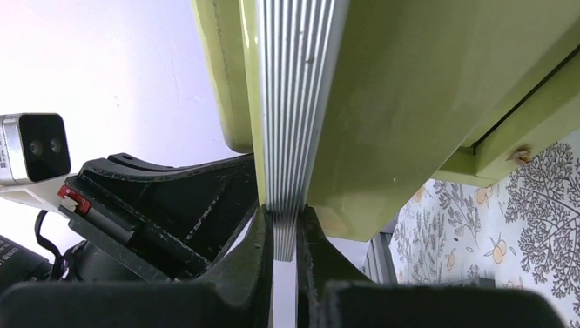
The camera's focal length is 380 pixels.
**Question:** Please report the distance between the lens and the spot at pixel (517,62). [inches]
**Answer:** 3.9in

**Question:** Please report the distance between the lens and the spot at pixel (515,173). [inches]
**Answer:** 8.8in

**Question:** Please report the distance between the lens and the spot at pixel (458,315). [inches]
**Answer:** 1.3in

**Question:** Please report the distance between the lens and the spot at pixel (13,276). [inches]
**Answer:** 9.3in

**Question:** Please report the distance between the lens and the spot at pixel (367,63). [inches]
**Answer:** 3.9in

